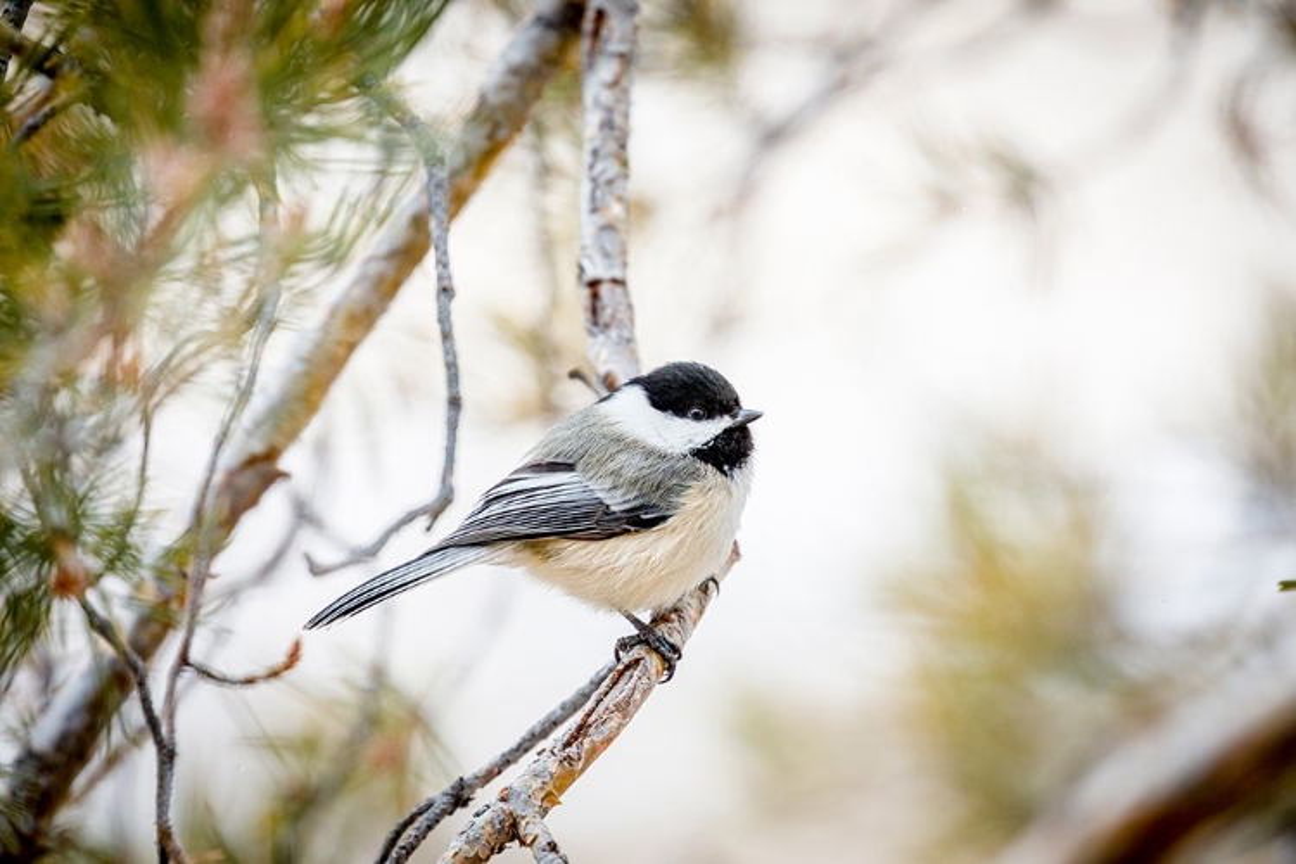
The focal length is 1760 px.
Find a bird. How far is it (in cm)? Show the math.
Pixel: (607, 503)
Opposite edges: (306, 628), (759, 417)
Size in pixels = √((759 - 306)² + (628 - 417)²) = 500 px
Real size ≈ 12.0 cm
Depth = focal length · real size / size in pixels = 1760 · 12.0 / 500 = 42.2 cm
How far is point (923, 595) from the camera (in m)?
0.47
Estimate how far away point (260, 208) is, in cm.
29.1
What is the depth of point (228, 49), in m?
0.28
